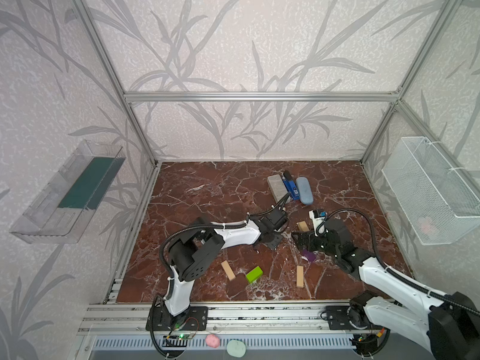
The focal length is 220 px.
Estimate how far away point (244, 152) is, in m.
1.245
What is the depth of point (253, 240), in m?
0.665
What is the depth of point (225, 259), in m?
0.888
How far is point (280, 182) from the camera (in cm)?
109.6
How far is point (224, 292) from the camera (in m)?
0.810
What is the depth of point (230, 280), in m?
0.833
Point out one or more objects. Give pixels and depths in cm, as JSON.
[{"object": "green block", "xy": [252, 275], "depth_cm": 82.9}]
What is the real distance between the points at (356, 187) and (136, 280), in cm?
107.5
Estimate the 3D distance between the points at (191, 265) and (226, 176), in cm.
71.4
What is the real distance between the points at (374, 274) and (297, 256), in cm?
36.9
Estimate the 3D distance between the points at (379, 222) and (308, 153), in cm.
50.2
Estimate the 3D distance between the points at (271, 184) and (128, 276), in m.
0.712
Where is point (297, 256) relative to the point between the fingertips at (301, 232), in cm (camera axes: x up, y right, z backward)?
-10.2, -0.8, -3.1
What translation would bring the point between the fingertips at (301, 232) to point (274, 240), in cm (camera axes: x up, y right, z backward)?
-2.3, -10.9, 2.3
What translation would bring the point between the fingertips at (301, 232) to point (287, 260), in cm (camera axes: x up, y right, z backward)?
-11.6, -5.2, -1.6
